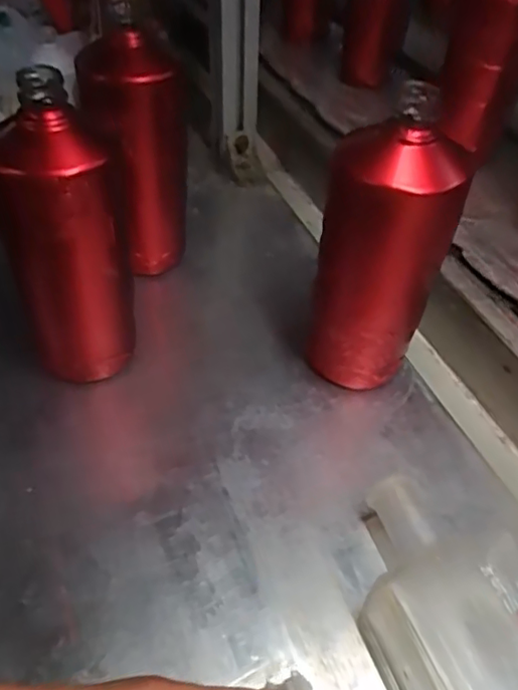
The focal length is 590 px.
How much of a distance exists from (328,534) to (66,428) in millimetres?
198

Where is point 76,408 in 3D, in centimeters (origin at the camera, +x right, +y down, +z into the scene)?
(-13.5, 4.7, 43.2)

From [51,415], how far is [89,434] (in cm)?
3.4

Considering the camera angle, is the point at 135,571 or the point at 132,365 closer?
the point at 135,571

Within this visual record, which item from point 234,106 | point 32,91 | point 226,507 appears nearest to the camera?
point 32,91

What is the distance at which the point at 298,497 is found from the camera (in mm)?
397

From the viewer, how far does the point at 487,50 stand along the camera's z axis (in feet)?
1.925

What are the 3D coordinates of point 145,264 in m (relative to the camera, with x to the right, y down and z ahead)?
(-0.103, -0.073, 0.535)

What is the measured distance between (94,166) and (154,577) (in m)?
0.246

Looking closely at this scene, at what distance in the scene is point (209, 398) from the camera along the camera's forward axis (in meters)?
0.452

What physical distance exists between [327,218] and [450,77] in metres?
0.316

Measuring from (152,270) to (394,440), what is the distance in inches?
10.49

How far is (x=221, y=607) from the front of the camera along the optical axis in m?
0.345

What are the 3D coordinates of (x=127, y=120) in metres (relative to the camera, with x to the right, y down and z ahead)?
(-0.099, -0.168, 0.442)

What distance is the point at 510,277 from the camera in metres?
0.520

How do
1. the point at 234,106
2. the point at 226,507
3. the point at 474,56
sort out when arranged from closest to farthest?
the point at 226,507 → the point at 474,56 → the point at 234,106

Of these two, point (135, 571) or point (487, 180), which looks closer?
point (135, 571)

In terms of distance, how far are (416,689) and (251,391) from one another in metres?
0.229

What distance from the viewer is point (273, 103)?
73.7cm

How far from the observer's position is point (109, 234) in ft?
1.254

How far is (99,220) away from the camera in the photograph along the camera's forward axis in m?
0.361

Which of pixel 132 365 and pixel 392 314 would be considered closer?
pixel 392 314

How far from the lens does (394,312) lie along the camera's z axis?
1.332 ft
